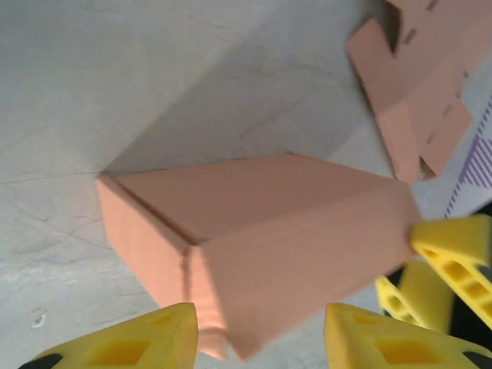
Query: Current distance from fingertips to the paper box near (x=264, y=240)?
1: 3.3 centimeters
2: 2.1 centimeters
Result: 1
